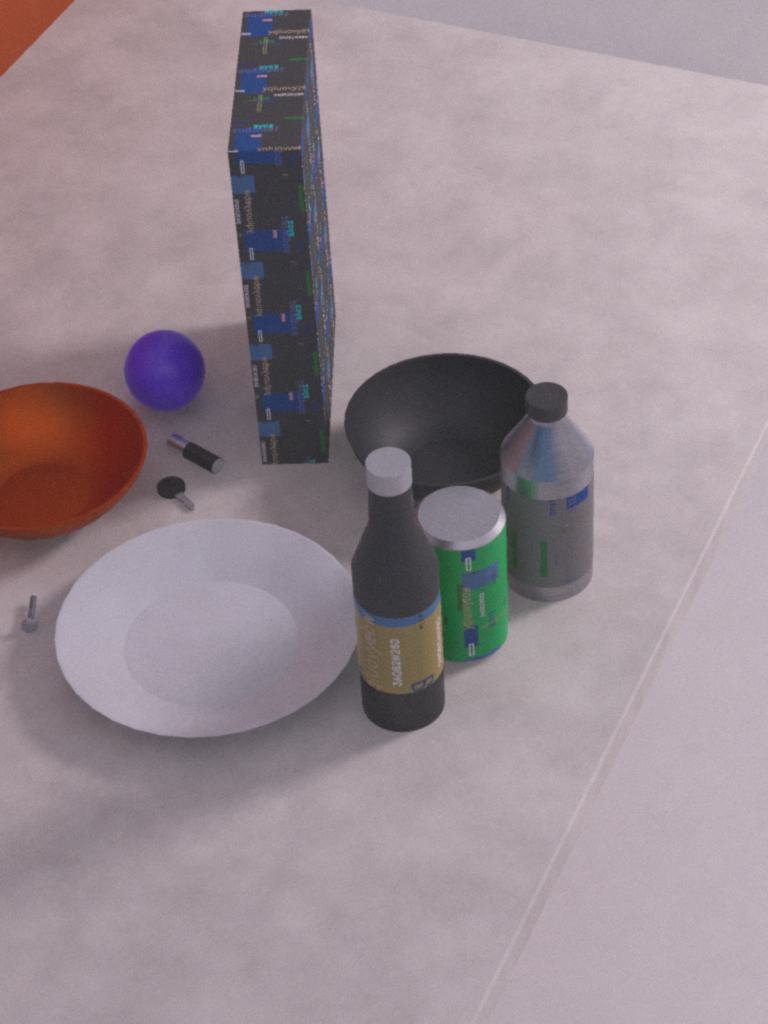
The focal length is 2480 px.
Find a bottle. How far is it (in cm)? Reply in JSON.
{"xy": [548, 499], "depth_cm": 178.5}
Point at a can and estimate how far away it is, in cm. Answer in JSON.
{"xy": [468, 569], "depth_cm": 174.4}
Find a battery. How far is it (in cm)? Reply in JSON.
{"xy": [194, 453], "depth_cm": 198.0}
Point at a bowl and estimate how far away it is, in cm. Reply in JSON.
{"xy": [440, 418], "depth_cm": 199.9}
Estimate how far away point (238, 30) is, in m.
2.464
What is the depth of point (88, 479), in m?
1.976
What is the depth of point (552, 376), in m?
2.048
